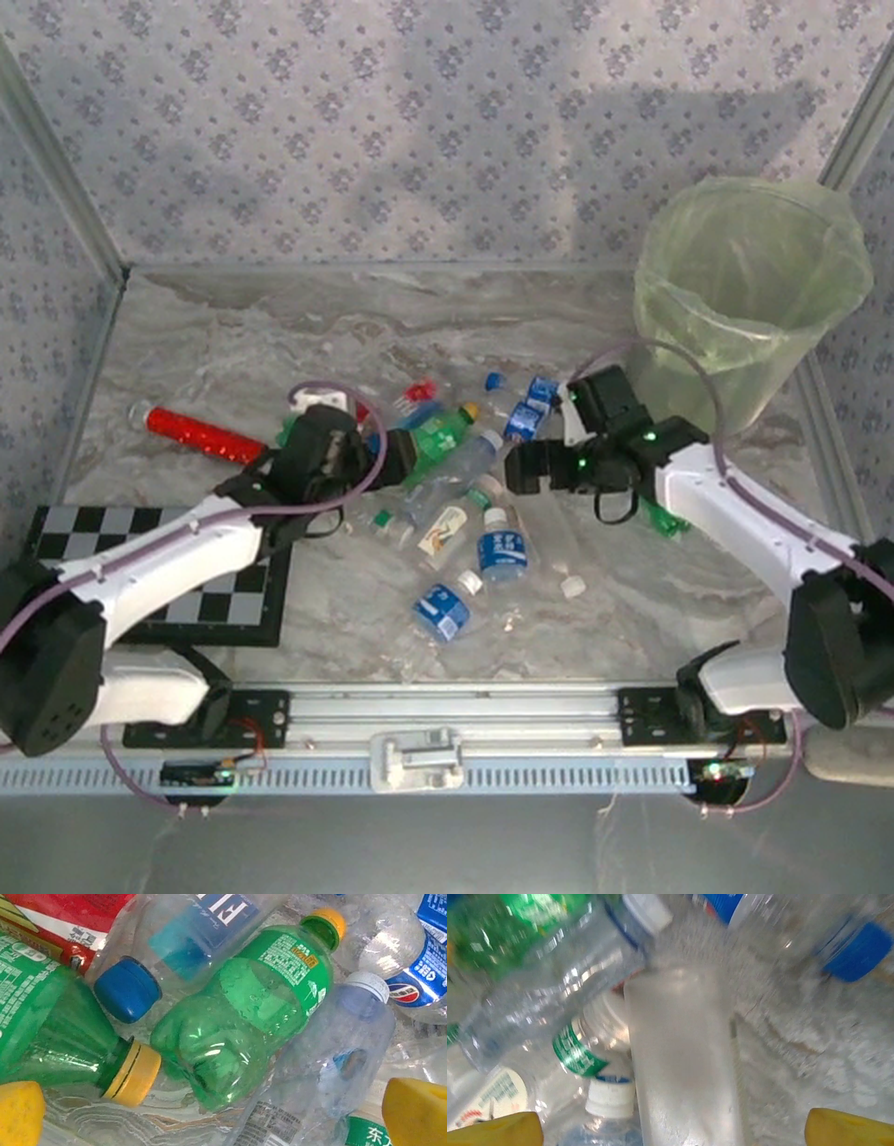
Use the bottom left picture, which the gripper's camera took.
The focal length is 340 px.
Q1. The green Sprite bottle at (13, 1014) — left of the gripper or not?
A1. Yes

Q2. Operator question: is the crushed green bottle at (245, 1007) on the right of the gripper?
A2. Yes

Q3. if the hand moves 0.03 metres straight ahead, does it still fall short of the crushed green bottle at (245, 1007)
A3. Yes

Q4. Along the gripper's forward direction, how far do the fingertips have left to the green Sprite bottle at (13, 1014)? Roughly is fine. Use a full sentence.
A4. Projected onto the approach axis, the distance from the fingertips to the green Sprite bottle at (13, 1014) comes to 0.04 metres.

